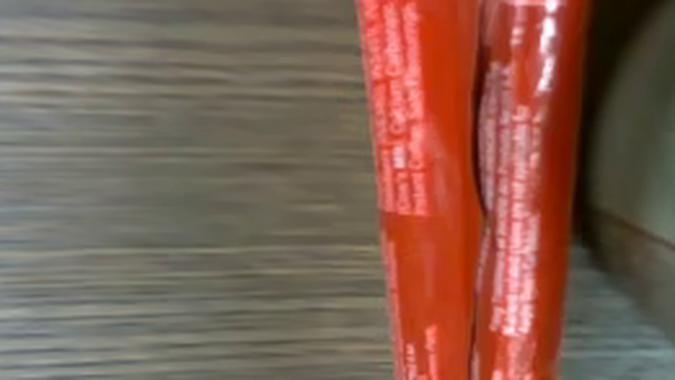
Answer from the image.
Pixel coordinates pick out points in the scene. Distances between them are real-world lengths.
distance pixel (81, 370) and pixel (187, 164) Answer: About 3.5 cm.
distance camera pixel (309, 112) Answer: About 12.2 cm.
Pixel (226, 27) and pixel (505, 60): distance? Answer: About 5.1 cm.
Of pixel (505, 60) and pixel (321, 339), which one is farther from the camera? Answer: Pixel (321, 339).
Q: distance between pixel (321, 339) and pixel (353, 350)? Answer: About 0.5 cm.
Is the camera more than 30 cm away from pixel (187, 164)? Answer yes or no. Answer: No.
